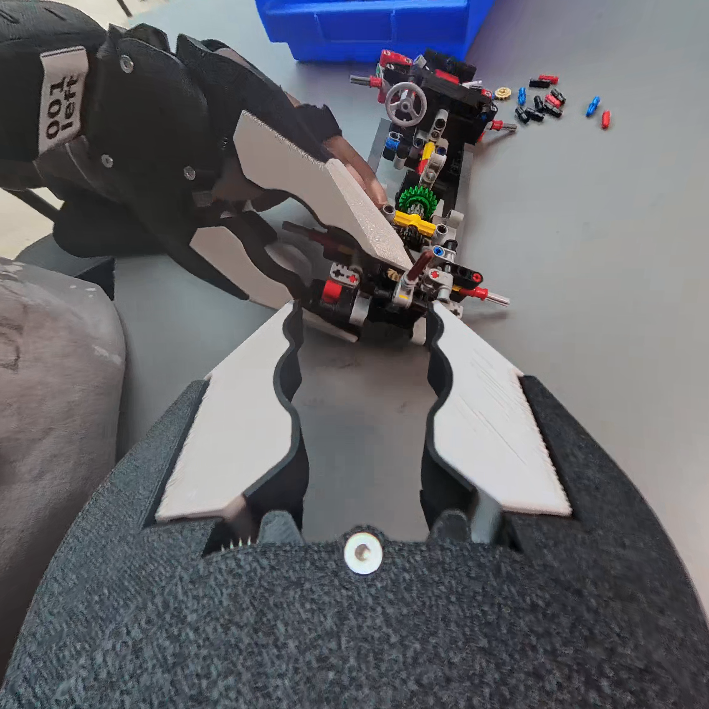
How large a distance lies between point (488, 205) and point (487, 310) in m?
0.09

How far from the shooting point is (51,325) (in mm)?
219

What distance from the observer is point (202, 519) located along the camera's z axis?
6.3 cm

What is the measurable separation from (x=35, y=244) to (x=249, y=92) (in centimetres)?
42.1

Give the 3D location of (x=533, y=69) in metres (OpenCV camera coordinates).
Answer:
(0.157, -0.249, 0.273)

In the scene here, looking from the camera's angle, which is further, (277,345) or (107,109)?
(107,109)

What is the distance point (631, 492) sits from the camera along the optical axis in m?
0.06

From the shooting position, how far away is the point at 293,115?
0.14 m

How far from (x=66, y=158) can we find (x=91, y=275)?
0.383 feet

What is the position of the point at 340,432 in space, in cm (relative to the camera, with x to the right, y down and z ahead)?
(-0.7, 4.3, 19.4)

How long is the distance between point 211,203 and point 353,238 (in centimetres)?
8.1

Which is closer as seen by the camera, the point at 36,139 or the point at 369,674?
the point at 369,674

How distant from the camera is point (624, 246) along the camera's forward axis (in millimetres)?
196

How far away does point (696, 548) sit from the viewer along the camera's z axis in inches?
5.54

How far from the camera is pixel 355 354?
0.21m

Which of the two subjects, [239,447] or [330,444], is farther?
[330,444]

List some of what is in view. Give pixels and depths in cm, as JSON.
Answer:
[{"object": "grey table", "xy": [616, 282], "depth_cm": 18.9}, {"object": "blue bin", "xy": [357, 23], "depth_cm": 28.4}, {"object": "green gear", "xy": [417, 199], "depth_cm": 18.1}, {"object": "grey steering wheel", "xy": [405, 104], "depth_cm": 18.4}, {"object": "partly built Lego chassis", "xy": [432, 139], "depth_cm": 19.0}]

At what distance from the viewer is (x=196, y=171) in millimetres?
155
